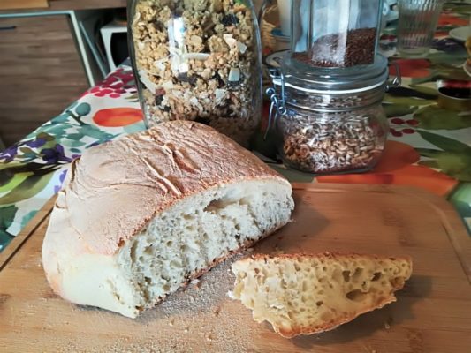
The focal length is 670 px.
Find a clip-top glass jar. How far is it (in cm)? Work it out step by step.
Pixel: (330, 117)
Edge pixels: (275, 123), (383, 112)
Size in the image = √((383 − 275)² + (123 − 112)²) = 109 px
Real size ≈ 10.2 cm
Depth = focal length × real size ÷ size in the image = 670 × 10.2 ÷ 109 = 62.7 cm
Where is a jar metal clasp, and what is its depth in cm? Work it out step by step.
Pixel: (276, 100)
Edge pixels: (265, 138), (278, 71)
Size in the image = √((278 − 265)² + (138 − 71)²) = 68 px
Real size ≈ 6.7 cm
Depth = focal length × real size ÷ size in the image = 670 × 6.7 ÷ 68 = 66.0 cm
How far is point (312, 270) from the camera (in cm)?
51.7
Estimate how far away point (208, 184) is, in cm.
55.0
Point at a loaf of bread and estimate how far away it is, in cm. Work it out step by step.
Pixel: (157, 214)
Edge pixels: (42, 262), (269, 168)
Size in the image = √((269 − 42)² + (262 − 168)²) = 246 px
Real size ≈ 20.3 cm
Depth = focal length × real size ÷ size in the image = 670 × 20.3 ÷ 246 = 55.3 cm
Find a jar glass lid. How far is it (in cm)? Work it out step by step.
Pixel: (333, 76)
Edge pixels: (274, 79), (387, 76)
Size in the image = √((387 − 274)² + (79 − 76)²) = 113 px
Real size ≈ 10.2 cm
Depth = focal length × real size ÷ size in the image = 670 × 10.2 ÷ 113 = 60.5 cm
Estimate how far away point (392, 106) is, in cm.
78.7
